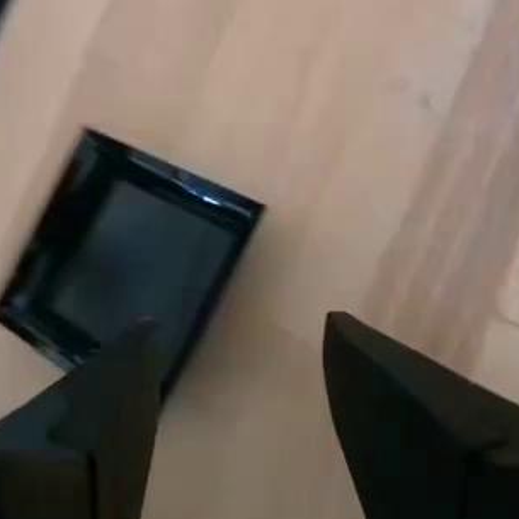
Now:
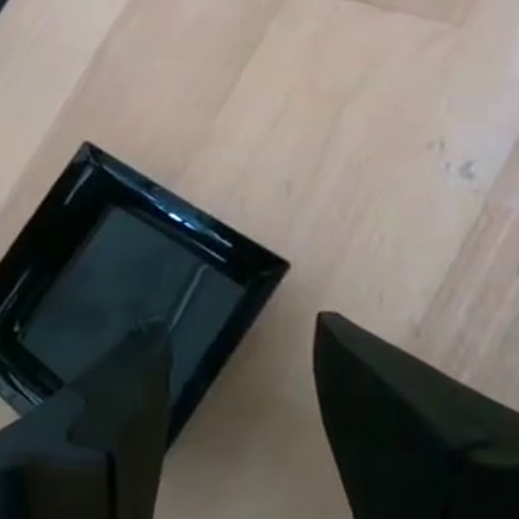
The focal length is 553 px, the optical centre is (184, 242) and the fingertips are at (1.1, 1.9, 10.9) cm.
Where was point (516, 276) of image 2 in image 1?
[475, 191]
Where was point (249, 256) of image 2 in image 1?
[234, 205]
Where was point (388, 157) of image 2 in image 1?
[354, 100]
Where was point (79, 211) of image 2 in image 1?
[88, 190]
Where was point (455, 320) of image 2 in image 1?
[424, 239]
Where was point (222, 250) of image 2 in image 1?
[211, 205]
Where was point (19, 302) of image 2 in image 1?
[49, 273]
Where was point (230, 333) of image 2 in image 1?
[220, 279]
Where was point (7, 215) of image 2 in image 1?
[27, 203]
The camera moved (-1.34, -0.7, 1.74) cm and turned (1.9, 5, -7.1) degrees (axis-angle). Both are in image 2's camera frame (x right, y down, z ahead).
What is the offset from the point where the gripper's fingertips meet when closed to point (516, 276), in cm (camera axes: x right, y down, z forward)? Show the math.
Match in image 1: (475, 191)
Lens distortion: small
Corrected for the turn = (475, 191) rotated by (-1.9, -5, 7.1) degrees = (418, 243)
Shift in x = 418 - 516 = -98 px
Pixels from centre = 418 - 184 = 234 px
Depth = (focal length * move right - pixels from centre * move ahead) / shift = (553 * (-1.34) - 234 * 1.74) / (-98) = (-741.02 - 407.16) / (-98) = -1148.18 / (-98) = 11.7 cm
Right of the camera = (x - centre x) * depth / focal length = (516 - 184) * 11.7 / 553 = 7.0 cm
Down from the camera = (y - centre y) * depth / focal length = (276 - 242) * 11.7 / 553 = 0.7 cm
Offset = (right, down, depth) - fingertips = (7.0, 0.7, 11.7) - (1.1, 1.9, 10.9) = (5.9, -1.2, 0.8) cm
If I closed now, would that point be between the fingertips? no
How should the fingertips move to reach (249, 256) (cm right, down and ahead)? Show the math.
Match in image 1: (234, 205)
Lens distortion: small
Corrected for the turn = (234, 205) rotated by (-1.9, -5, 7.1) degrees = (189, 227)
Shift in x = 189 - 249 = -60 px
Pixels from centre = 189 - 184 = 5 px
Depth = (focal length * move right - pixels from centre * move ahead) / shift = (553 * (-1.34) - 5 * 1.74) / (-60) = (-741.02 - 8.7) / (-60) = -749.72 / (-60) = 12.5 cm
Right of the camera = (x - centre x) * depth / focal length = (249 - 184) * 12.5 / 553 = 1.5 cm
Down from the camera = (y - centre y) * depth / focal length = (256 - 242) * 12.5 / 553 = 0.3 cm
Offset = (right, down, depth) - fingertips = (1.5, 0.3, 12.5) - (1.1, 1.9, 10.9) = (0.4, -1.6, 1.6) cm
If I closed now, would that point be between the fingertips? no
